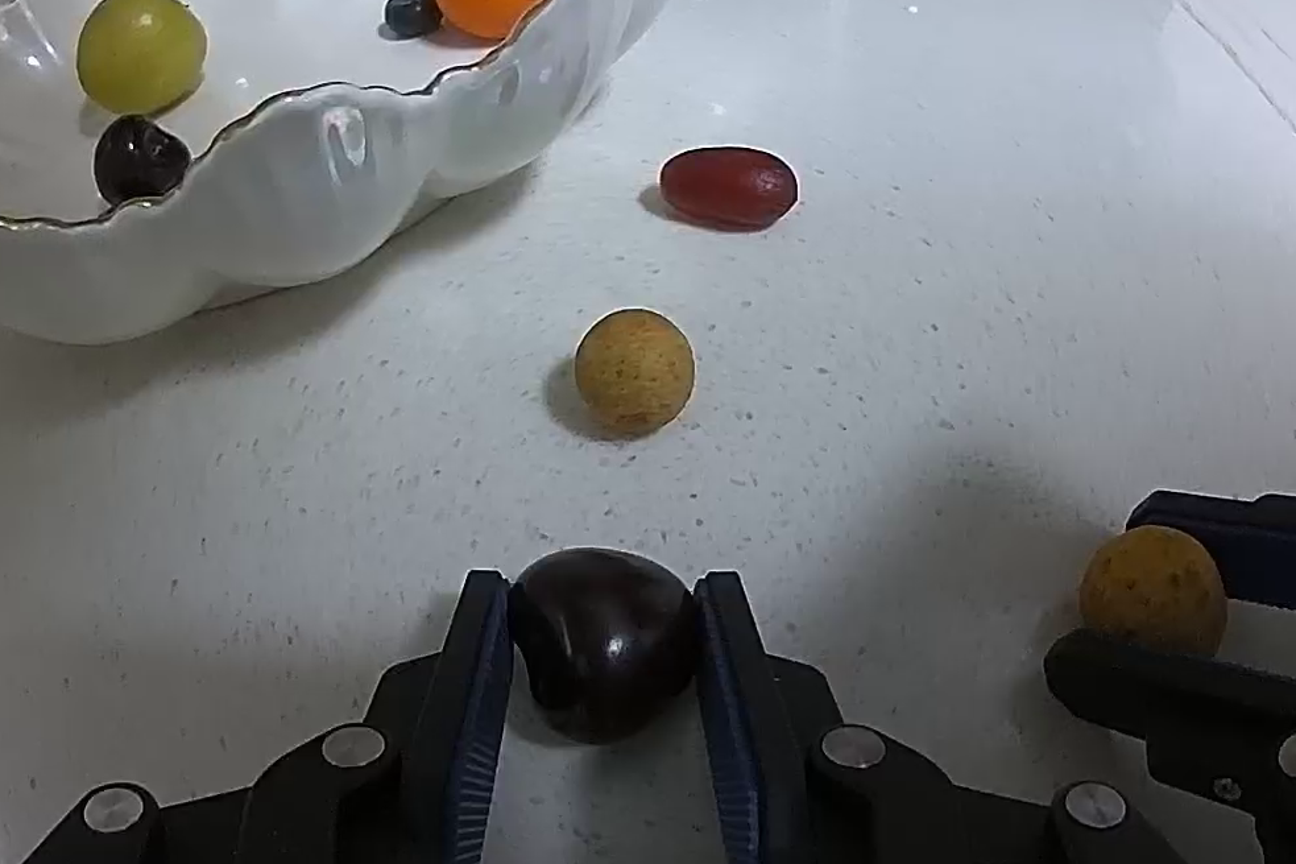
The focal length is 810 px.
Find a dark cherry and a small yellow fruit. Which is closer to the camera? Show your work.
Dark cherry: at (607, 627), depth ≈ 10.6 cm
Small yellow fruit: at (636, 371), depth ≈ 14.2 cm
Depths: 10.6 < 14.2
Closer to the camera: dark cherry
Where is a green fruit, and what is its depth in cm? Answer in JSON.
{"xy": [145, 44], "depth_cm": 22.3}
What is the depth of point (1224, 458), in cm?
13.5
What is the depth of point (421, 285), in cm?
18.6
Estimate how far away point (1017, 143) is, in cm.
20.7
